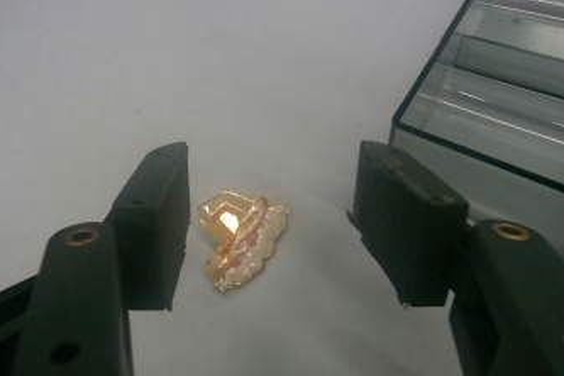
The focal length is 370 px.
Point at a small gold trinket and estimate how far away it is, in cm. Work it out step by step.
Location: (243, 221)
Edge pixels: (240, 194), (253, 276)
Span in pixels = sqrt((253 - 240)**2 + (276 - 194)**2) = 83 px
True span ~ 3.0 cm
Depth = focal length * true span / span in pixels = 370 * 3.0 / 83 = 13.4 cm
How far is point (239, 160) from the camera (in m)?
0.156
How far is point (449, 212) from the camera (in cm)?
6.9
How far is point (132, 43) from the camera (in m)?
0.206
